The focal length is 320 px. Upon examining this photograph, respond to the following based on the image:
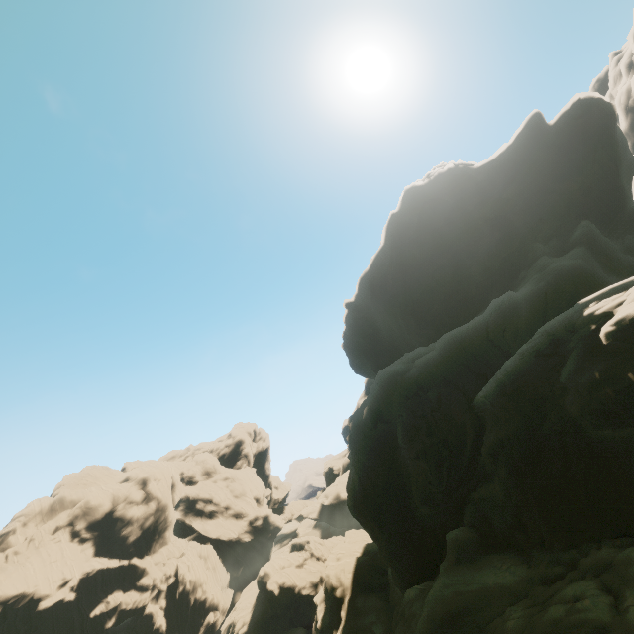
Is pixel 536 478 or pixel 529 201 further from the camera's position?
pixel 529 201

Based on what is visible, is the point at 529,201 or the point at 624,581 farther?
the point at 529,201

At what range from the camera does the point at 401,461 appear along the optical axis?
28172mm

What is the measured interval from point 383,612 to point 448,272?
3868 cm

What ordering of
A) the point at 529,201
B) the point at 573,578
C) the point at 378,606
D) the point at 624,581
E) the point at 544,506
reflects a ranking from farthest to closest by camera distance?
the point at 529,201 > the point at 378,606 > the point at 544,506 > the point at 573,578 > the point at 624,581

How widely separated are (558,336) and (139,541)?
8629 centimetres

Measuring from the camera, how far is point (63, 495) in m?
72.8

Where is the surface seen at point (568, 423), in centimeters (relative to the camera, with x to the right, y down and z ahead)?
(1303, 553, 1645)

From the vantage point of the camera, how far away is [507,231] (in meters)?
38.6

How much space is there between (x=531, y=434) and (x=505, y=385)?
2.90 m

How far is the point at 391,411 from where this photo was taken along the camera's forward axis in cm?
2756

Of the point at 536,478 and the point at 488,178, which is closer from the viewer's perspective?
the point at 536,478

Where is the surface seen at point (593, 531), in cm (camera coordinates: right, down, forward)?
(1325, 1026, 1517)

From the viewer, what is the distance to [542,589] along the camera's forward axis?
49.4 feet

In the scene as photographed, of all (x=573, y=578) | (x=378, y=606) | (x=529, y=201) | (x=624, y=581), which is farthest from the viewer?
(x=529, y=201)

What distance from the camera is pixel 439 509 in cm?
2497

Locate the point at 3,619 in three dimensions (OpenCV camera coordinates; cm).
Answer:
(-5097, 4920, 5153)

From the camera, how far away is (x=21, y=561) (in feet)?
195

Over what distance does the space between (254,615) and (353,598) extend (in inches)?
1062

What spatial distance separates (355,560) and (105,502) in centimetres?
6293

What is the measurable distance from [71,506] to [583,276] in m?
102

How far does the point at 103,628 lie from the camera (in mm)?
56656

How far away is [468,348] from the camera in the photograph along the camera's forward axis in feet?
86.2
